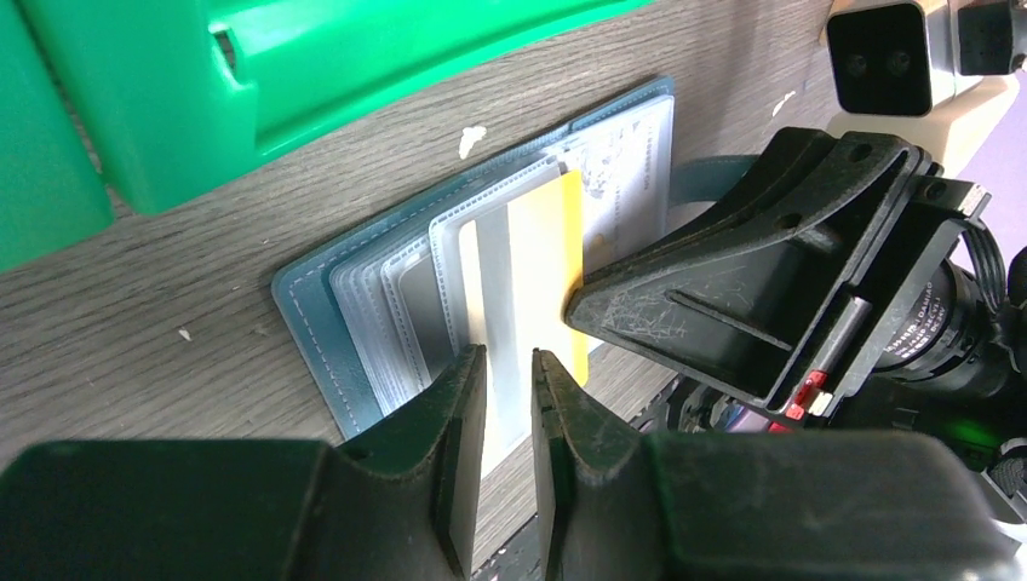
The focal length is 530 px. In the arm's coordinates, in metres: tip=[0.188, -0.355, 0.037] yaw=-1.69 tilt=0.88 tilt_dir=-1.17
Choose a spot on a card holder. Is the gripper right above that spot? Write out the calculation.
Card holder: at (309, 315)
Where the gripper would land: (474, 340)
Error right in the image ≈ -0.045 m
Error up in the image ≈ 0.024 m
Image right, in the arm's axes = (cos(yaw), sin(yaw)) = (cos(-1.69), sin(-1.69)) = (-0.119, -0.993)
Image up, in the arm's axes = (-sin(yaw), cos(yaw)) = (0.993, -0.119)
Move = error right × image right + error up × image up = -0.045 × (-0.119, -0.993) + 0.024 × (0.993, -0.119) = (0.029, 0.042) m
New position = tip + move = (0.188, -0.355) + (0.029, 0.042) = (0.217, -0.313) m
Distance to move = √(0.029² + 0.042²) = 0.051 m
Lined up (within 0.02 m)? 0.051 ≥ 0.02, so no
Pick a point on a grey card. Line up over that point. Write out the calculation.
Grey card: at (417, 309)
Where the gripper would land: (474, 340)
Error right in the image ≈ -0.018 m
Error up in the image ≈ 0.016 m
Image right, in the arm's axes = (cos(yaw), sin(yaw)) = (cos(-1.69), sin(-1.69)) = (-0.119, -0.993)
Image up, in the arm's axes = (-sin(yaw), cos(yaw)) = (0.993, -0.119)
Move = error right × image right + error up × image up = -0.018 × (-0.119, -0.993) + 0.016 × (0.993, -0.119) = (0.018, 0.016) m
New position = tip + move = (0.188, -0.355) + (0.018, 0.016) = (0.206, -0.339) m
Distance to move = √(0.018² + 0.016²) = 0.024 m
Lined up already (within 0.02 m)? 0.024 ≥ 0.02, so no
